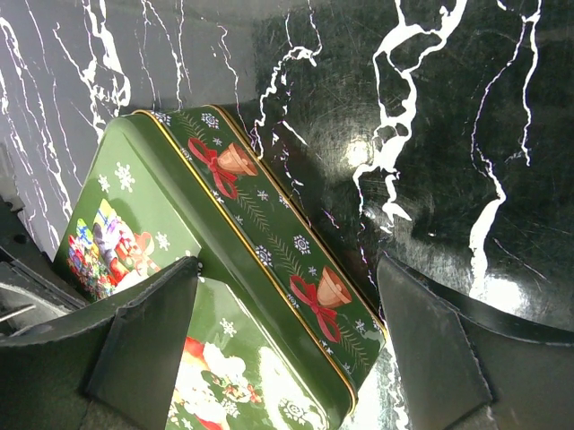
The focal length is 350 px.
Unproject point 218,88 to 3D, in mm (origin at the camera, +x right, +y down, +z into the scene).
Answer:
(-40, -72, 193)

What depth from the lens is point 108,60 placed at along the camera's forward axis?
0.236m

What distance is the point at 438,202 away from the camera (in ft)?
0.489

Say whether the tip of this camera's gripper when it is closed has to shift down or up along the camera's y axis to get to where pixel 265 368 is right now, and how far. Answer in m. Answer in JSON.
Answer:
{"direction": "down", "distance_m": 0.045}

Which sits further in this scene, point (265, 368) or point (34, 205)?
point (34, 205)

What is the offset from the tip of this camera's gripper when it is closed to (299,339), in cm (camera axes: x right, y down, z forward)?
(0.5, 3.1, -0.4)

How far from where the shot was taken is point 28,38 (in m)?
0.280

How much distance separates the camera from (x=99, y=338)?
0.244ft

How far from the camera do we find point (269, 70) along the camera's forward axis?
172 mm

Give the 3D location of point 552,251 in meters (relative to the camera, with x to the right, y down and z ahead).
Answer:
(0.100, 0.012, 0.132)

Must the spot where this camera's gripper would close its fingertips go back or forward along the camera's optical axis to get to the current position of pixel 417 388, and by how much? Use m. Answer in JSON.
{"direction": "back", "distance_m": 0.045}

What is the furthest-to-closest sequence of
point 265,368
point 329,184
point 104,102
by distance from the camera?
point 104,102 > point 329,184 > point 265,368

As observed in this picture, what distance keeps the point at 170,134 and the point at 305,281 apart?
0.297ft

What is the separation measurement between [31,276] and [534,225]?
0.872 feet

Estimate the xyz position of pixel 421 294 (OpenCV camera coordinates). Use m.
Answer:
(0.038, 0.022, 0.101)

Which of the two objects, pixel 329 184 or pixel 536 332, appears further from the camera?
pixel 329 184

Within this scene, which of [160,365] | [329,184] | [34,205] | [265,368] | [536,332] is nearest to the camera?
[536,332]

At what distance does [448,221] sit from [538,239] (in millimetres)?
33

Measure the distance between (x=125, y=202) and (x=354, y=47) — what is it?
124mm

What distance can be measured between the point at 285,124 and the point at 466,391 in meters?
0.139

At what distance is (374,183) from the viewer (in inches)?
6.38

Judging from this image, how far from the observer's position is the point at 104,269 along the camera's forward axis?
19.9 cm

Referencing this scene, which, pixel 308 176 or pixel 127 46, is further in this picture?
pixel 127 46

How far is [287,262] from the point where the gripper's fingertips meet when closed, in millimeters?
12

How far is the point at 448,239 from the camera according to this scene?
0.152 metres

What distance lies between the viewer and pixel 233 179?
0.168 metres

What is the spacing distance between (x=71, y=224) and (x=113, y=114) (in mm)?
92
